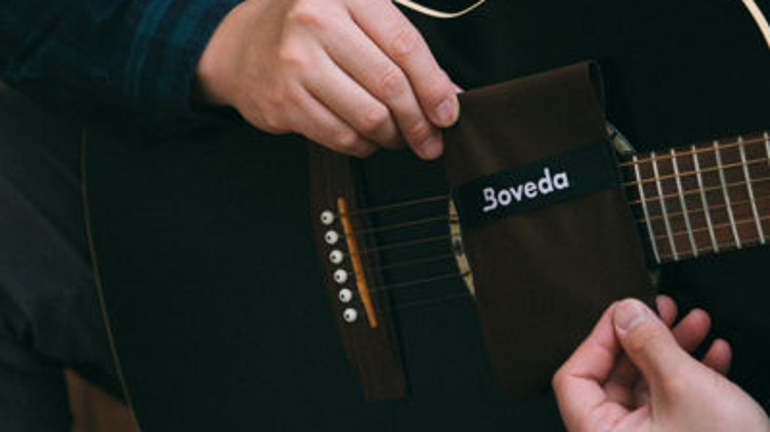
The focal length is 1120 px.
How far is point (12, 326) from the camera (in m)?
0.65
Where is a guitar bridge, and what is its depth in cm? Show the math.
Position in the image: (354, 276)
Endpoints: (321, 147), (385, 398)
Apparent size = sqrt((385 - 321)^2 + (398 - 147)^2) = 259 px
True size ≈ 14.3 cm
Depth = focal length * true size / apparent size = 1120 * 14.3 / 259 = 61.8 cm
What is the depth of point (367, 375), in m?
0.62
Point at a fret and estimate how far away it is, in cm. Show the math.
Position in the image: (726, 193)
Endpoints: (715, 139), (738, 247)
Apparent size = sqrt((738 - 715)^2 + (247 - 139)^2) = 110 px
True size ≈ 5.3 cm
Depth = focal length * true size / apparent size = 1120 * 5.3 / 110 = 54.0 cm
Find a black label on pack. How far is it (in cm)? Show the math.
Position in the image: (537, 184)
Endpoints: (456, 207), (614, 161)
Apparent size = sqrt((614 - 456)^2 + (207 - 161)^2) = 165 px
True size ≈ 8.2 cm
Depth = focal length * true size / apparent size = 1120 * 8.2 / 165 = 55.7 cm
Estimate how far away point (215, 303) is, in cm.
64.8
